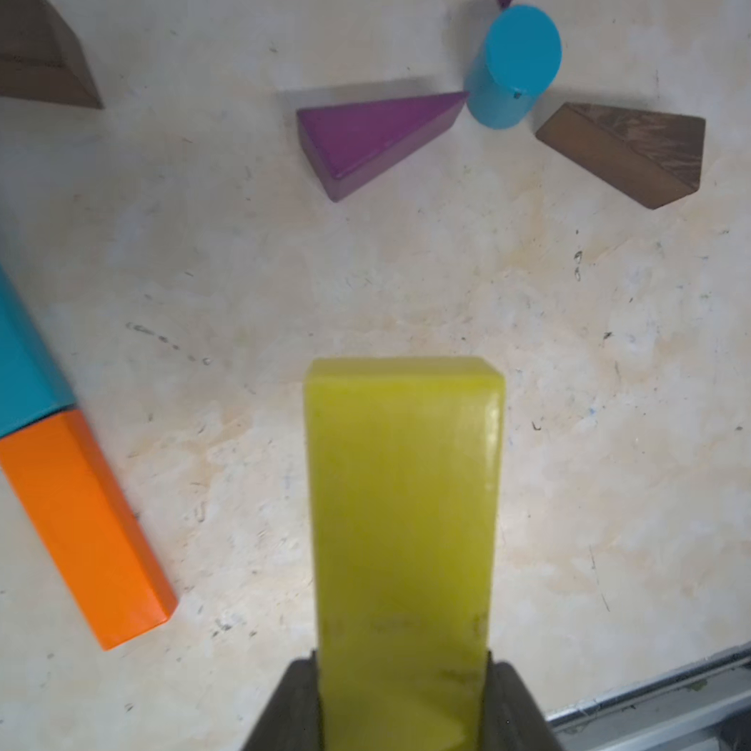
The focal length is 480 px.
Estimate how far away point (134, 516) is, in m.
0.201
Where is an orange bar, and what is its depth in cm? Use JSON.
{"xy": [85, 529], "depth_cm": 18.7}
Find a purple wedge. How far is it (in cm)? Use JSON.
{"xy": [373, 133], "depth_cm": 17.1}
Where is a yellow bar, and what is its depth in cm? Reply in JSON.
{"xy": [406, 513], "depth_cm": 7.0}
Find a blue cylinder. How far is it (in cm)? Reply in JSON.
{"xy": [511, 68], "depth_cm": 17.4}
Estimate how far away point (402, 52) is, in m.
0.196
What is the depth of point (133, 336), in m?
0.194
